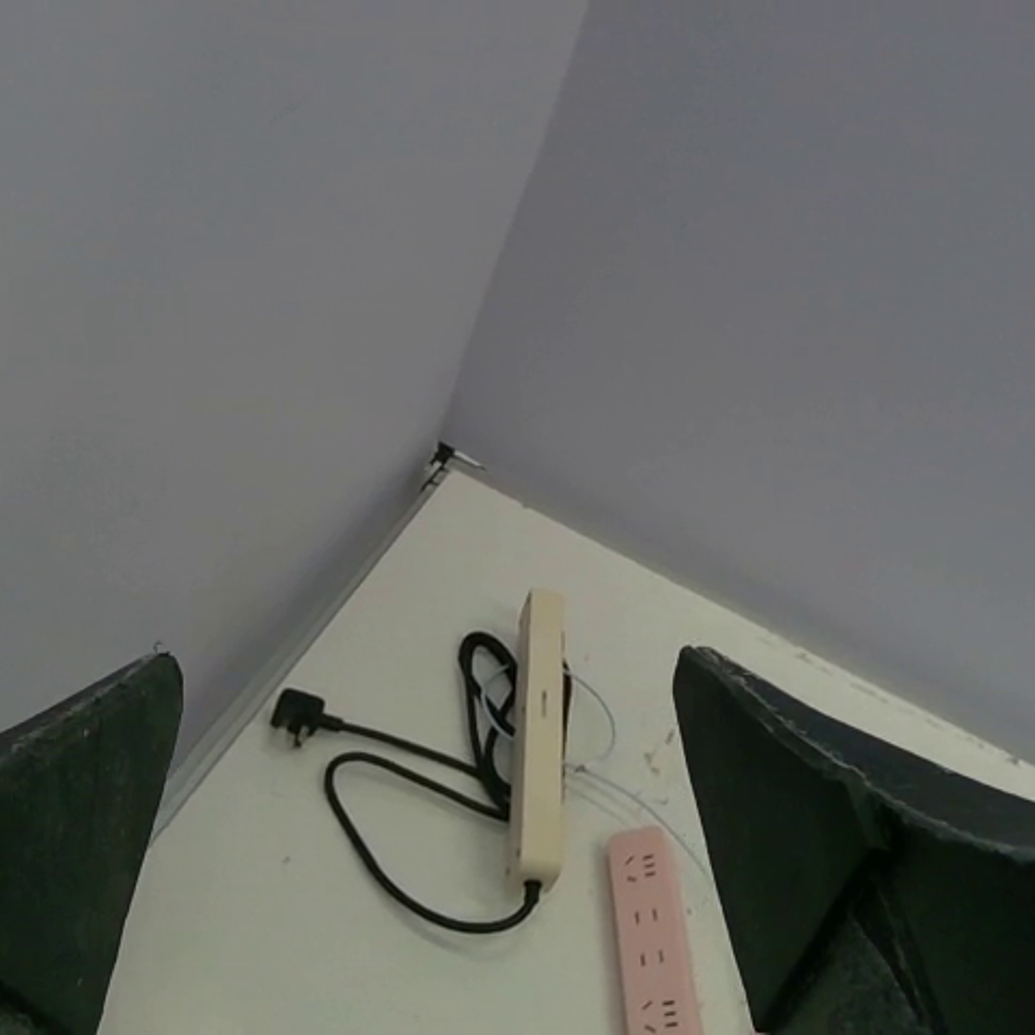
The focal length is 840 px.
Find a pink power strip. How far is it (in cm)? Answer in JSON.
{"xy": [647, 904], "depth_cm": 57.7}
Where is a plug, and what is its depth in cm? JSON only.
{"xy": [298, 712], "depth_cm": 62.3}
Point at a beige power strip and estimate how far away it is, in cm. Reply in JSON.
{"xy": [537, 749], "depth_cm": 61.3}
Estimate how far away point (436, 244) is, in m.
0.637
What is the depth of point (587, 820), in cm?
65.8
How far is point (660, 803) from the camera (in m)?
0.690
